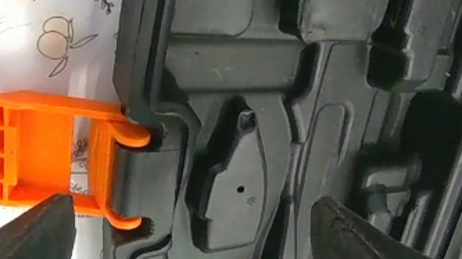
- If the camera had to dodge the black tool case at (383, 3), which way should it dodge, right or left? Answer in JSON.
- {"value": "left"}
- Facing the lens head-on, would the black tool case at (383, 3) be off to your left or right? Answer in JSON.
- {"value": "left"}
- To push the orange latch at (31, 122) off the farther of the photo's left and right edges, which side of it do I poke, right or left? Answer in JSON.
- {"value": "left"}
